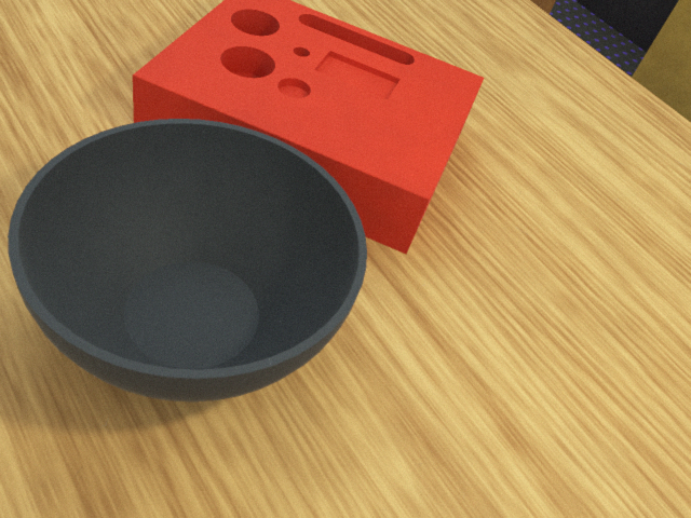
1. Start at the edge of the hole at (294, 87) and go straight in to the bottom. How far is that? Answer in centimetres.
0.7 cm
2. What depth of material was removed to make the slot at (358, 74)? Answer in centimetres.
0.5 cm
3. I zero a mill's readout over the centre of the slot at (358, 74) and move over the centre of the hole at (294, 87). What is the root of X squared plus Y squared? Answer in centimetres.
5.5 cm
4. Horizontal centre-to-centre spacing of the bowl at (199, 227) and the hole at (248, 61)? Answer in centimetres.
18.7 cm
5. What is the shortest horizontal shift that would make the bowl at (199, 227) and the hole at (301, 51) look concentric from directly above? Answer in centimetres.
21.8 cm
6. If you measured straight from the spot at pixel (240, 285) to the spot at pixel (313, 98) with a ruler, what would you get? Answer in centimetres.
14.5 cm
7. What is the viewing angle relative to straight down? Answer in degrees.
43 deg
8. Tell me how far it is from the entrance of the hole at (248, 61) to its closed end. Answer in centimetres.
2.2 cm
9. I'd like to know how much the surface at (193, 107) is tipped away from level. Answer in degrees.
89 deg
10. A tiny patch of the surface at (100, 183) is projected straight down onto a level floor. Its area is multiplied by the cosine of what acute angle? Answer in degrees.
69 deg
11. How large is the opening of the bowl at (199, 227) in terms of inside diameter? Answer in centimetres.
16.2 cm
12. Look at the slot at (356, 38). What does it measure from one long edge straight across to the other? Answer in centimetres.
1.9 cm
